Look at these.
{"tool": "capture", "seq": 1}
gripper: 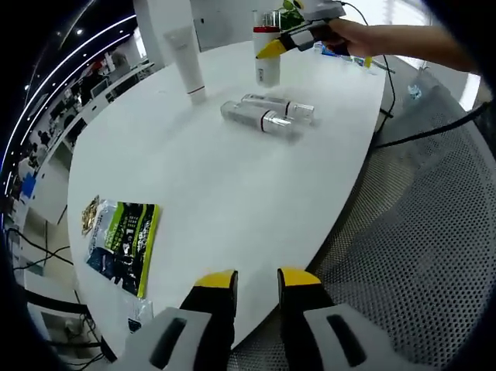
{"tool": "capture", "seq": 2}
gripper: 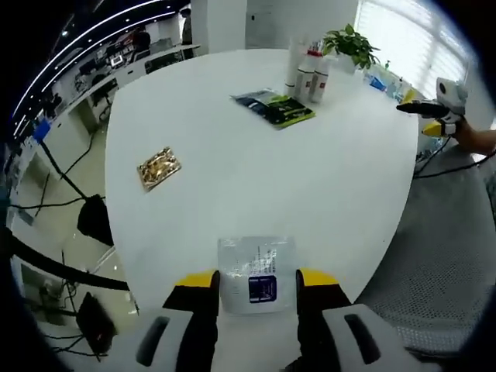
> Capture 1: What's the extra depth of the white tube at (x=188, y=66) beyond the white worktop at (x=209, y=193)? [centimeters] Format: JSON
{"answer_cm": 3.8}
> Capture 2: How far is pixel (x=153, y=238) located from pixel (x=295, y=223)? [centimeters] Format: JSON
{"answer_cm": 16.4}
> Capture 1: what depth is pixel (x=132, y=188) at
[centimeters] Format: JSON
{"answer_cm": 19.8}
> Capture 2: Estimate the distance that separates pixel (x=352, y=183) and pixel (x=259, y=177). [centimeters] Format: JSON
{"answer_cm": 13.9}
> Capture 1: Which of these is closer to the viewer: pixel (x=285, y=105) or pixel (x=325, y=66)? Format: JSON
{"answer": "pixel (x=285, y=105)"}
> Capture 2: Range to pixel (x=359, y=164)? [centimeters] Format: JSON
{"answer_cm": 23.3}
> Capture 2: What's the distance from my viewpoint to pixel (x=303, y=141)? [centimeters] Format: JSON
{"answer_cm": 24.9}
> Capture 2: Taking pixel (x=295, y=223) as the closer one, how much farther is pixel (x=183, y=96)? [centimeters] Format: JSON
{"answer_cm": 15.6}
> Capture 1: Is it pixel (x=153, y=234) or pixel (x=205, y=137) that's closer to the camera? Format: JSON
{"answer": "pixel (x=153, y=234)"}
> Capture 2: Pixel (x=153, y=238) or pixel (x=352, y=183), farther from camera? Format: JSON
{"answer": "pixel (x=352, y=183)"}
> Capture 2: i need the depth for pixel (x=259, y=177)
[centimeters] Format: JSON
{"answer_cm": 20.7}
